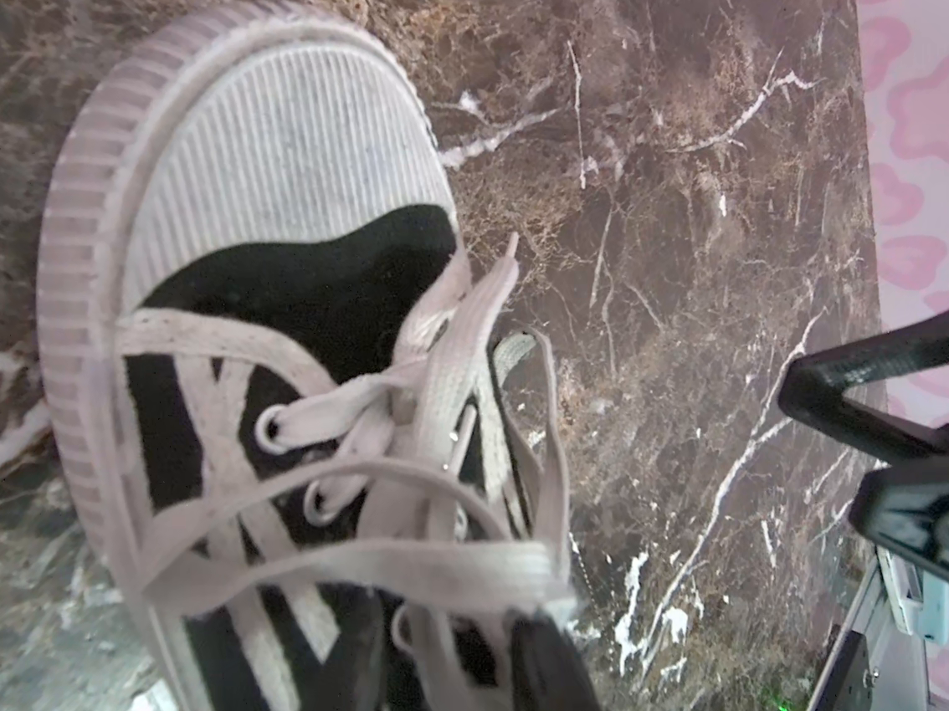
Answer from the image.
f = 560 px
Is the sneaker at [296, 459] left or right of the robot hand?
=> left
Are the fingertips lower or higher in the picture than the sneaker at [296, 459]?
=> lower
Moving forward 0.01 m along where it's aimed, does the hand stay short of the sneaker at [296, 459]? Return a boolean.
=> true
